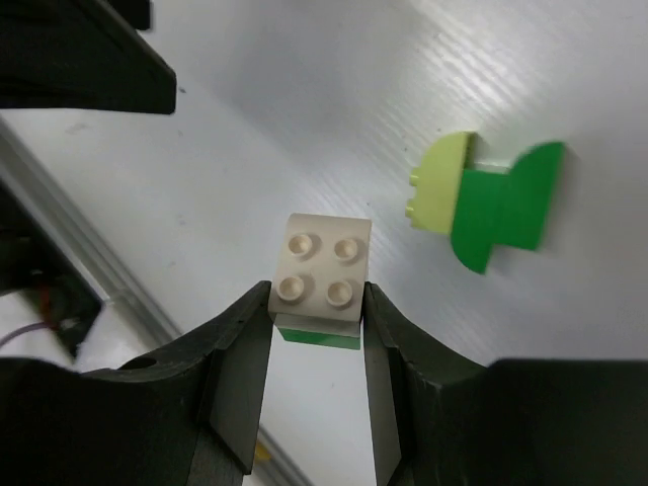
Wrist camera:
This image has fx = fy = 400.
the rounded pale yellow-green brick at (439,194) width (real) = 2.3cm.
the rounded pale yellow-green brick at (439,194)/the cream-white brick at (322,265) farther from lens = The rounded pale yellow-green brick.
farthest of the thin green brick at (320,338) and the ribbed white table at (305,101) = The ribbed white table.
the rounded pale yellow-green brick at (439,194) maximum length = 4.4cm.
